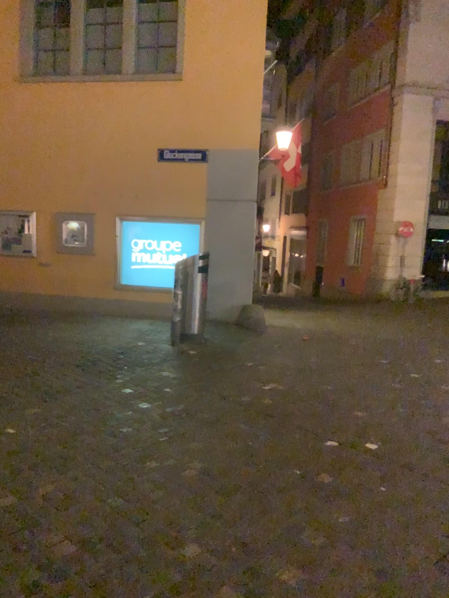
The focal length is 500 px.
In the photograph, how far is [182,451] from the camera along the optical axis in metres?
3.46

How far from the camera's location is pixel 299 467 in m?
3.28

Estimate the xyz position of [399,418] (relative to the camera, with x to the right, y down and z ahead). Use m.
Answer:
(1.51, 1.08, 4.29)

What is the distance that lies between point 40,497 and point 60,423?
3.63 ft

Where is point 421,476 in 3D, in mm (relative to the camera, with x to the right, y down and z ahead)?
(1277, 1193, 3236)

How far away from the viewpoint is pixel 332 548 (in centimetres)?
242

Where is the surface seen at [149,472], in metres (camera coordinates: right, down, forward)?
(-0.46, 1.13, 3.13)

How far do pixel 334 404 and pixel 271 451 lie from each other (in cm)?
124

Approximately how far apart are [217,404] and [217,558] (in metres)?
2.15

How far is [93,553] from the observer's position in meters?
2.33

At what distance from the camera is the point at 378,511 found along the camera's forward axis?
2777 millimetres

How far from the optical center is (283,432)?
3871 millimetres

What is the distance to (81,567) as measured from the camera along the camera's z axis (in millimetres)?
2236

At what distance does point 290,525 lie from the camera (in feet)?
8.55

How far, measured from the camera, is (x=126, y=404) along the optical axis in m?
4.36
